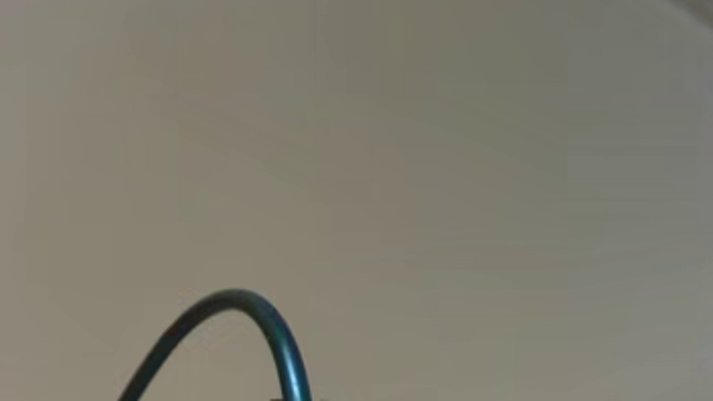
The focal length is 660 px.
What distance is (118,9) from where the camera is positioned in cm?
48.3

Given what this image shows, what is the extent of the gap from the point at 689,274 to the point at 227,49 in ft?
1.74

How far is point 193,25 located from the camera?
49.9 centimetres

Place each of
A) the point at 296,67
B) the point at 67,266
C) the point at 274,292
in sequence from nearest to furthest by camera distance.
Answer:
the point at 296,67 → the point at 67,266 → the point at 274,292

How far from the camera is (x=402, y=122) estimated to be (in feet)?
1.87

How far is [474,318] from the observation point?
689mm

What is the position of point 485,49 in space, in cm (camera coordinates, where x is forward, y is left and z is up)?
(55.3, -10.5, 12.5)

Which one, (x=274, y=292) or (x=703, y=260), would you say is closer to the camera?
(x=274, y=292)

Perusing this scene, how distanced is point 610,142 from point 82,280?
0.50m

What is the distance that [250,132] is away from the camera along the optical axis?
55.1 centimetres

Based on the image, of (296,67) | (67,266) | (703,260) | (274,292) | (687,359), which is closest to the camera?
(296,67)

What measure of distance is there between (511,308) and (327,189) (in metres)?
0.24

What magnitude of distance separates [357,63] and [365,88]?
0.02 metres

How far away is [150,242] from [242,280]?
93 mm

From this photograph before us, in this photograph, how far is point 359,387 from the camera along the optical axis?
2.312ft

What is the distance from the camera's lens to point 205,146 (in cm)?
54.9

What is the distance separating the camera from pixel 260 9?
1.650 feet

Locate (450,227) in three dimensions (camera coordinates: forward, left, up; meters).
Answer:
(0.632, -0.088, -0.026)

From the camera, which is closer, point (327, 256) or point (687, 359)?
point (327, 256)

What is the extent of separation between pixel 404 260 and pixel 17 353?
0.39 meters

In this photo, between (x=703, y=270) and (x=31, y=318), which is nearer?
(x=31, y=318)

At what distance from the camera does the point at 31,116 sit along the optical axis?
51.1 centimetres

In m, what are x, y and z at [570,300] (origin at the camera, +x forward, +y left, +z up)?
(0.700, -0.220, -0.104)
